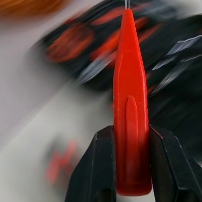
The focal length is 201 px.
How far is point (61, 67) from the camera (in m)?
0.258
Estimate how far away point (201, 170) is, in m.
0.065
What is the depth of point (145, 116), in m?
0.093
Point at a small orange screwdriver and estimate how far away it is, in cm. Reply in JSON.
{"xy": [130, 126], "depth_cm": 9.0}
